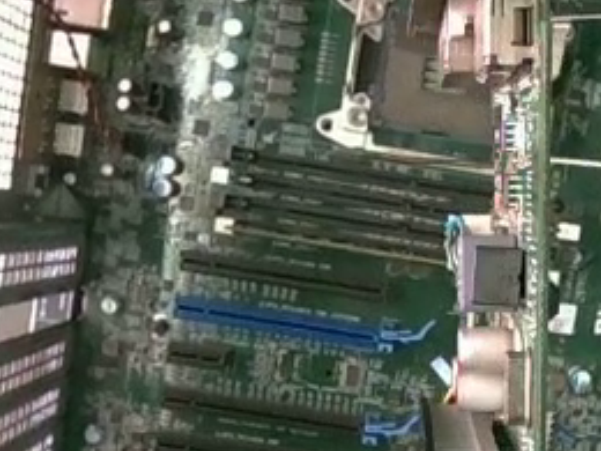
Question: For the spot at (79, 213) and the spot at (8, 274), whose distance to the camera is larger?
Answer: The spot at (79, 213) sits farther back.

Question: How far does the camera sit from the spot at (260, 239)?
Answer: 40.3 centimeters, roughly.

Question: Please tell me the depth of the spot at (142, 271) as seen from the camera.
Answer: Looks like 41.1 centimeters.

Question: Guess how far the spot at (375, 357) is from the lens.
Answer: 39.9 centimeters or so.

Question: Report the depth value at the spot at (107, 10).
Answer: Estimated at 38.2 centimeters.

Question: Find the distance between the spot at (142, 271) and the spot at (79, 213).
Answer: About 3.7 centimeters, straight-line.

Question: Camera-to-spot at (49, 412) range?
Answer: That's 39.5 centimeters.

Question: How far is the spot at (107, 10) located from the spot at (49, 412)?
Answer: They're about 16.8 centimeters apart.

